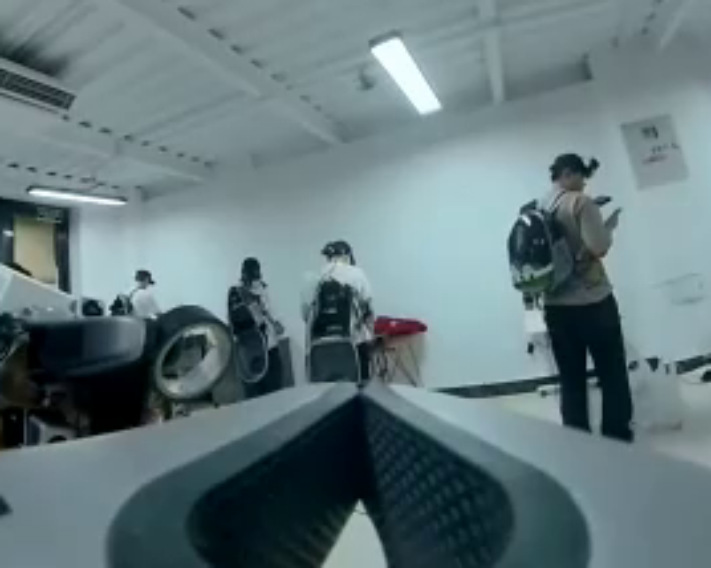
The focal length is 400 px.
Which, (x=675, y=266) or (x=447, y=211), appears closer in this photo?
(x=675, y=266)

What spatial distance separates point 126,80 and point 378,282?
2.87 m

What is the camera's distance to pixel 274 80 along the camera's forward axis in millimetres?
2907

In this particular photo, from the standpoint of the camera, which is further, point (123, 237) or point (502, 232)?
point (123, 237)

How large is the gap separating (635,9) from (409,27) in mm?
1868

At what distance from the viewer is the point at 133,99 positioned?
9.472ft

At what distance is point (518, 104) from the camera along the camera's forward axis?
3315 millimetres

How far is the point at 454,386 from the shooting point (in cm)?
374.2

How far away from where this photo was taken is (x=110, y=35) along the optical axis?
2.02m

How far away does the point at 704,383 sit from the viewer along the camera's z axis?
8.060 ft

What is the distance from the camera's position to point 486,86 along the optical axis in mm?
3438

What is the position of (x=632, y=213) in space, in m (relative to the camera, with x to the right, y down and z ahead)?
(2.296, -0.490, 2.895)

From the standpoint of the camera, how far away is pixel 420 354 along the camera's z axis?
12.638 ft

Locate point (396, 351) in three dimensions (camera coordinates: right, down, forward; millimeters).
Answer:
(395, 661, 3935)

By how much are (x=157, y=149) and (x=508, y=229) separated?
3.78 metres

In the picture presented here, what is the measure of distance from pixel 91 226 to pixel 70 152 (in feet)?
5.13

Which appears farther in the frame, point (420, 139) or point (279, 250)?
point (279, 250)

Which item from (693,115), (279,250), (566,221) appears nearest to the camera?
(566,221)

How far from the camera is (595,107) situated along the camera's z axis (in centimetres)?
302.5

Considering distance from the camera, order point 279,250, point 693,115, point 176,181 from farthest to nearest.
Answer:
1. point 176,181
2. point 279,250
3. point 693,115

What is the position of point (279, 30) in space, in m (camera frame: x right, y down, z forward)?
(-0.517, -1.660, 2.282)

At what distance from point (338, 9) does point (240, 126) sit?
1.93 m

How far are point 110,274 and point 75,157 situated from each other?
1713 millimetres
